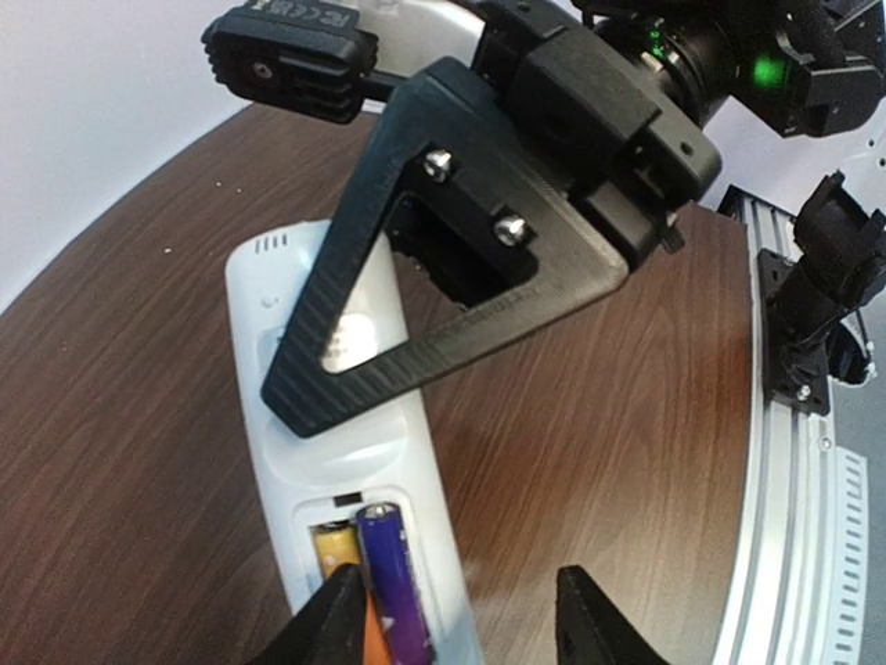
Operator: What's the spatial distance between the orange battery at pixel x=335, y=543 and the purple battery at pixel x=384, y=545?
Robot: 12 mm
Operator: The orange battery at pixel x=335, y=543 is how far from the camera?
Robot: 98 mm
